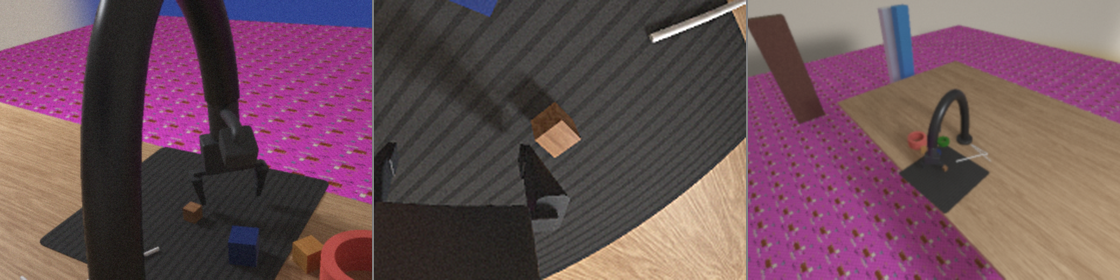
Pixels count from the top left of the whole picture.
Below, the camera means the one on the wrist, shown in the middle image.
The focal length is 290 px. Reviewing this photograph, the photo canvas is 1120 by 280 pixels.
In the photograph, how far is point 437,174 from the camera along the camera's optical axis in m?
0.196

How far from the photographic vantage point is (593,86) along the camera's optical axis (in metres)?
0.177

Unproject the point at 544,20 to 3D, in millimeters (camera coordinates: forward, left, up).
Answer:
(145, 6, 62)

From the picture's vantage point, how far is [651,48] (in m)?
0.170

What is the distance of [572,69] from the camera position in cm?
16.7

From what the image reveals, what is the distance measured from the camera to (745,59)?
195mm

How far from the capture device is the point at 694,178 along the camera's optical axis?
0.873 ft

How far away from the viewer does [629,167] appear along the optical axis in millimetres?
231

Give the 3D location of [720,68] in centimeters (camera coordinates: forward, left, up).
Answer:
(19.4, -12.2, 4.5)

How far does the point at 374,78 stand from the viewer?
5.57 inches

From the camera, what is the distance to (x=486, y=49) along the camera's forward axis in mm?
148
